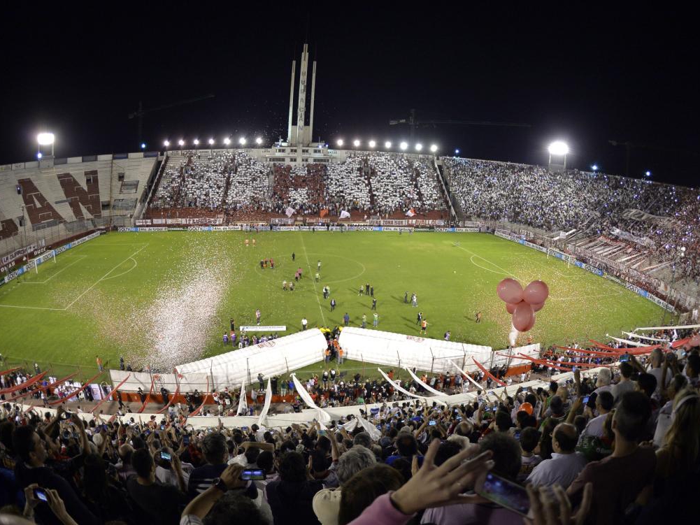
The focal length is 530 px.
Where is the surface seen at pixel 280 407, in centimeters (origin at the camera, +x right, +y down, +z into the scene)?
(-282, 595, 2183)

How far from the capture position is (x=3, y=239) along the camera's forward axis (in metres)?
46.6

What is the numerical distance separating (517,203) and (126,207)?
47.6m

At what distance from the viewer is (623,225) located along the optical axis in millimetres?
51104

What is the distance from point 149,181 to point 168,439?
61739 millimetres

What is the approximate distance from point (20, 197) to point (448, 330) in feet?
150

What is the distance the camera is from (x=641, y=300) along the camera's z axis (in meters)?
37.0

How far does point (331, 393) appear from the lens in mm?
22511

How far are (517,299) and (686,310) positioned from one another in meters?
19.5

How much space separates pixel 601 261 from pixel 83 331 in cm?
3943

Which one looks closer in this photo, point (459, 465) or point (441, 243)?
point (459, 465)

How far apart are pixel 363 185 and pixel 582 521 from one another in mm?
72450

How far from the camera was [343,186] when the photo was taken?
73670 millimetres

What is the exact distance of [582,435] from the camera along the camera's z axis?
583 centimetres

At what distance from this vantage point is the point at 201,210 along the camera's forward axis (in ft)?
217

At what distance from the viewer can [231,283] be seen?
129ft

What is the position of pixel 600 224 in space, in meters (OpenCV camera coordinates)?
(25.44, -3.84, 53.35)

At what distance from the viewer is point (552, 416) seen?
8.29 m

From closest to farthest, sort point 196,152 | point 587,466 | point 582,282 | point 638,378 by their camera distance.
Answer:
point 587,466, point 638,378, point 582,282, point 196,152

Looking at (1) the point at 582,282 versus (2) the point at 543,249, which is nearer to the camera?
(1) the point at 582,282

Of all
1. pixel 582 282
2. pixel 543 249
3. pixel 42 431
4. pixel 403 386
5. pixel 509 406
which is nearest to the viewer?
pixel 42 431

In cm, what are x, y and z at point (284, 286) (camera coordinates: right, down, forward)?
(-469, 175, 3819)

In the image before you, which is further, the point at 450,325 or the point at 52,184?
the point at 52,184
